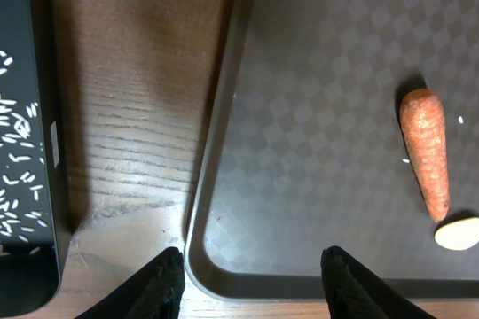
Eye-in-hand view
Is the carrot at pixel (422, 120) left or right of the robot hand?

right

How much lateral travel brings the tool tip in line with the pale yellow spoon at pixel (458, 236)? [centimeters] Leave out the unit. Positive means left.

-19.5

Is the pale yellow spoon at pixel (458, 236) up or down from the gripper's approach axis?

down

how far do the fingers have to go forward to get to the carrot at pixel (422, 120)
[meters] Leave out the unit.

0.112

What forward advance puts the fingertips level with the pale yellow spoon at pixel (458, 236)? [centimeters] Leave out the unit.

13.8

